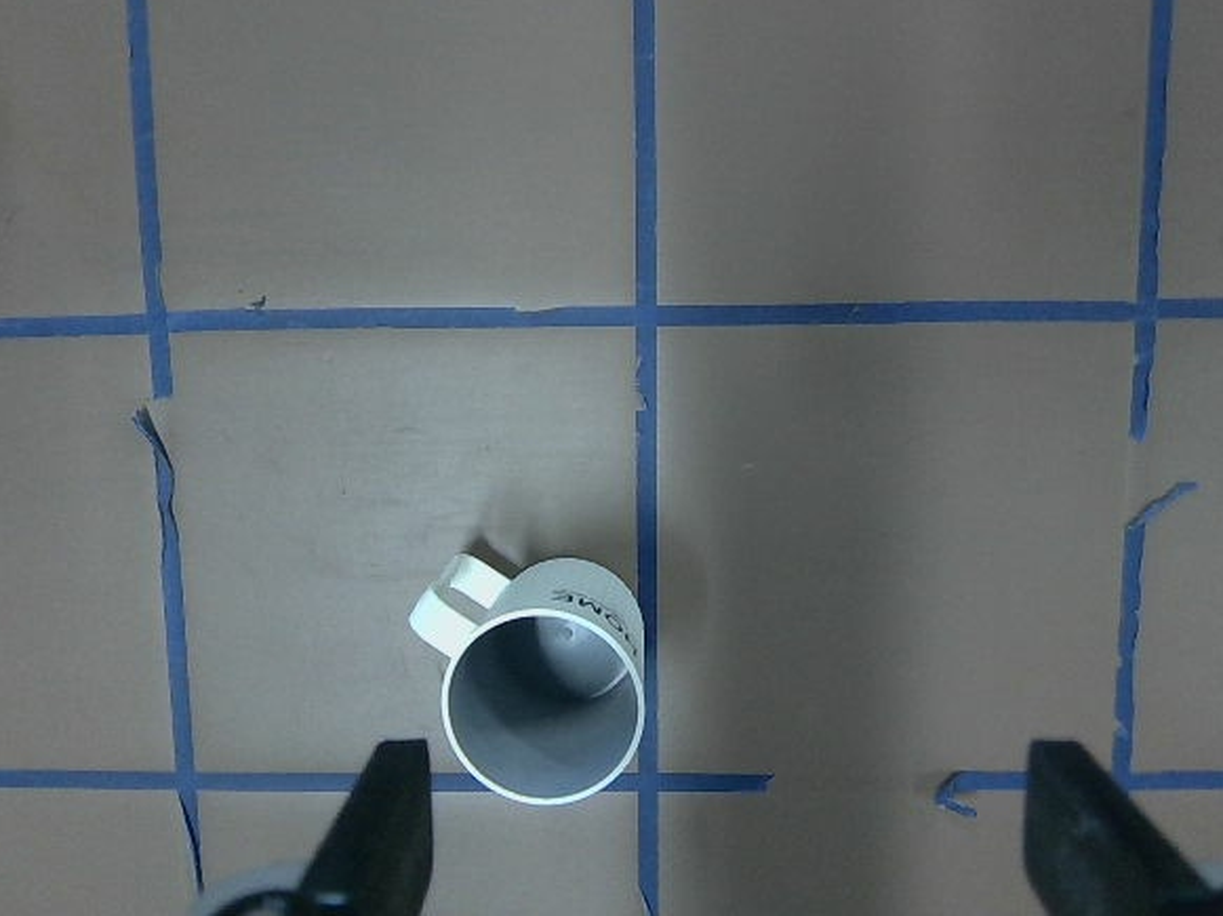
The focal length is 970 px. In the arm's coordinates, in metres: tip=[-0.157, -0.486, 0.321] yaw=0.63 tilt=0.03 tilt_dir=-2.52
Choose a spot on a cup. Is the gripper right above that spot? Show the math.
Cup: at (546, 706)
Where the gripper would land: (688, 461)
Gap right in the picture ≈ -0.070 m
Gap up in the picture ≈ -0.118 m
Picture right, in the arm's axes = (cos(yaw), sin(yaw)) = (cos(0.63), sin(0.63)) = (0.808, 0.589)
Picture up, in the arm's axes = (-sin(yaw), cos(yaw)) = (-0.589, 0.808)
Move = gap right × picture right + gap up × picture up = -0.070 × (0.808, 0.589) + (-0.118) × (-0.589, 0.808) = (0.013, -0.137) m
Goal = tip + move = (-0.157, -0.486) + (0.013, -0.137) = (-0.144, -0.623) m
Length of the move = √(0.013² + (-0.137)²) = 0.138 m
Lined up (within 0.02 m)? 0.138 ≥ 0.02, so no
